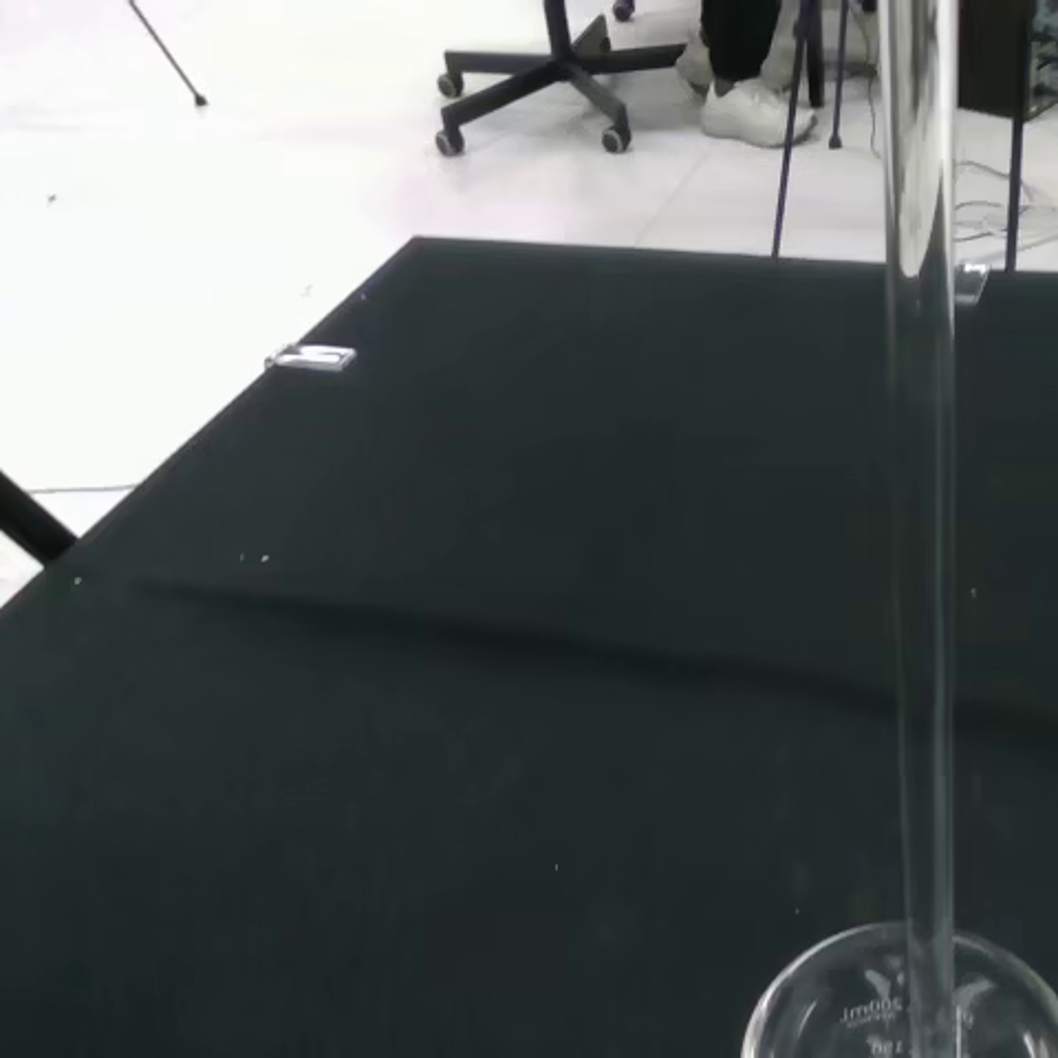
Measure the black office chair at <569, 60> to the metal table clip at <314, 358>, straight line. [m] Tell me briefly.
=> Close to 2.516 m.
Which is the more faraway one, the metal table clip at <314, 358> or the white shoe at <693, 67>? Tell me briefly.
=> The white shoe, I'd say.
